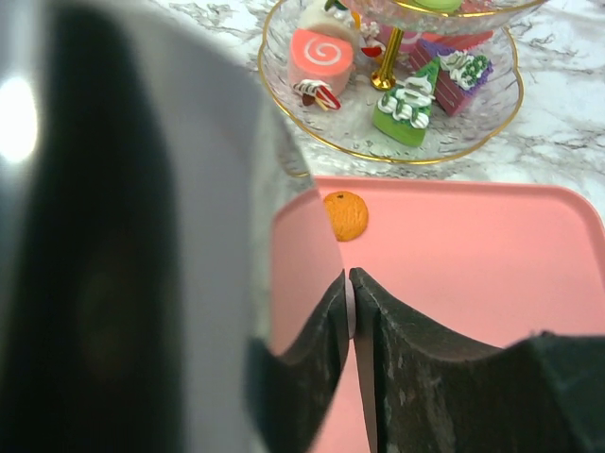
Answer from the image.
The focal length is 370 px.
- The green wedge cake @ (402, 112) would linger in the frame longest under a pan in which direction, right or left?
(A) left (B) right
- B
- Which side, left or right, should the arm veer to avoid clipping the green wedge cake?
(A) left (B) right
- A
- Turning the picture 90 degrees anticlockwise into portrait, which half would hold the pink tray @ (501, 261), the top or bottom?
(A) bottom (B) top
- B
